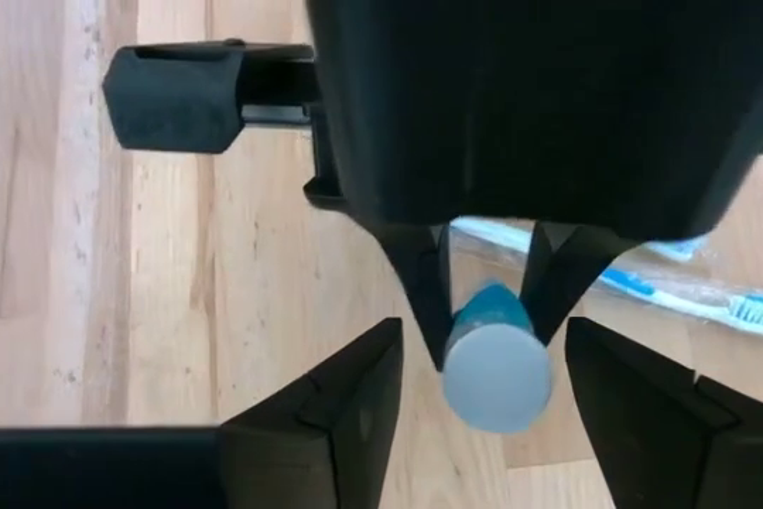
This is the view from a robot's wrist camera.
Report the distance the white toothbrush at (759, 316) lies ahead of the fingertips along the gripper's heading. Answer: 3 in
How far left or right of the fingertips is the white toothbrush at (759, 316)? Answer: Right by 5 in
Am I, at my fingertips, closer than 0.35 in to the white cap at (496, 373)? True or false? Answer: False
